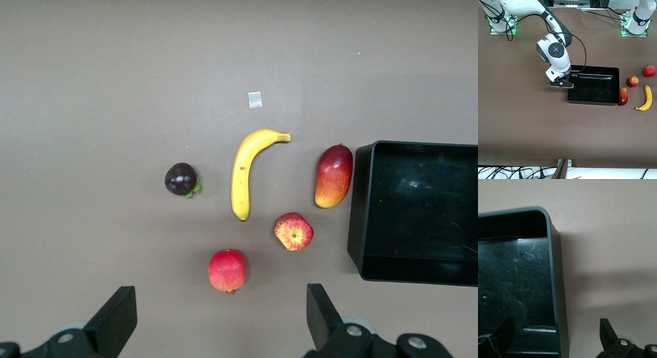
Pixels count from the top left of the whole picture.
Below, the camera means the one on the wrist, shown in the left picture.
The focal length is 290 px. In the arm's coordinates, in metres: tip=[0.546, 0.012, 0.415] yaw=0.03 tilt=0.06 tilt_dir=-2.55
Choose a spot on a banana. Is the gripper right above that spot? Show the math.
Banana: at (242, 175)
Going straight down, the gripper lands at: (245, 191)
Gap right in the image ~ -0.005 m
Gap up in the image ~ 0.029 m
Image right, in the arm's axes = (cos(yaw), sin(yaw)) = (cos(0.03), sin(0.03)) = (1.000, 0.030)
Image up, in the arm's axes = (-sin(yaw), cos(yaw)) = (-0.030, 1.000)
Move = gap right * image right + gap up * image up = -0.005 * (1.000, 0.030) + 0.029 * (-0.030, 1.000) = (-0.006, 0.029) m
Goal = tip + move = (0.546, 0.012) + (-0.006, 0.029) = (0.540, 0.041) m
Distance to move = sqrt((-0.006)**2 + 0.029**2) = 0.030 m
Lined up (within 0.02 m)? 0.030 >= 0.02, so no
